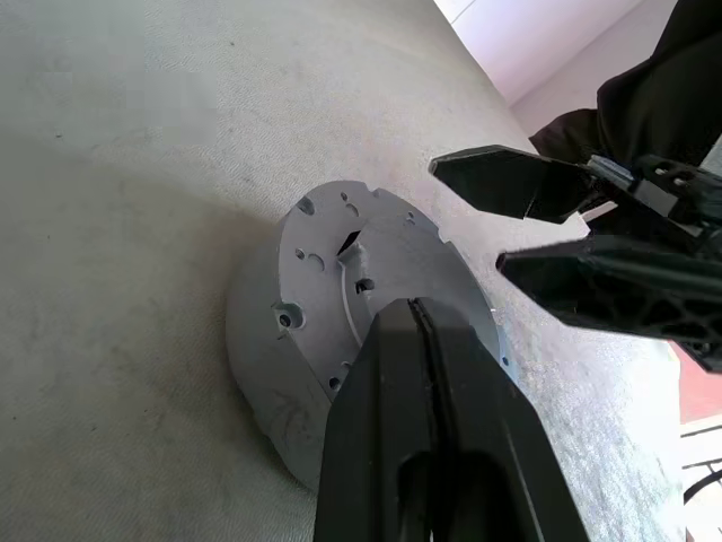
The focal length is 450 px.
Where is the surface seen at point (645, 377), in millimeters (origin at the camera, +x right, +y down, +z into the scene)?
(270, 99, 418)

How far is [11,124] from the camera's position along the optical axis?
11.9cm

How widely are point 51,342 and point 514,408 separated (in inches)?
3.91

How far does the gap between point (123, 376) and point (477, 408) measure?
86mm

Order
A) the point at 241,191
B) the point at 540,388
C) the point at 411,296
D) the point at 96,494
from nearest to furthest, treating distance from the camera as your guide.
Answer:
the point at 96,494, the point at 411,296, the point at 241,191, the point at 540,388

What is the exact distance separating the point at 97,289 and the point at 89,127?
56 mm

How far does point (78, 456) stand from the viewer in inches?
3.64

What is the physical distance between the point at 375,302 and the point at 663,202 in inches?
4.40

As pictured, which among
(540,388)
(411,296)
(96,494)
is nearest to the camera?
(96,494)

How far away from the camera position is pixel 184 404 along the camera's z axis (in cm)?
11.2

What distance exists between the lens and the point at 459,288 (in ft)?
0.467

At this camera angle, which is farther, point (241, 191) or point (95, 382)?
point (241, 191)

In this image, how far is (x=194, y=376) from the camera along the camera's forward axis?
11.7 centimetres

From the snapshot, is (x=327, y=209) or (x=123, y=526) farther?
(x=327, y=209)

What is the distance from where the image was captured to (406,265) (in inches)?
5.22

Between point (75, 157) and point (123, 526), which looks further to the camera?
point (75, 157)

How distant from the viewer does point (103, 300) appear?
112mm

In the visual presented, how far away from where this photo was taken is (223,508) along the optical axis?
105 millimetres

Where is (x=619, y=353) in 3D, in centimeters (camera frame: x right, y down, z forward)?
(23.3, 7.3, 39.8)

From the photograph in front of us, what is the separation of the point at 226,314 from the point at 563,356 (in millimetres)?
255

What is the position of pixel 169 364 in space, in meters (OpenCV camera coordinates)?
(-0.050, 0.024, 0.115)

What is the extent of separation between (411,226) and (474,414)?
3.57 inches

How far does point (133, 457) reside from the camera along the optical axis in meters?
0.099
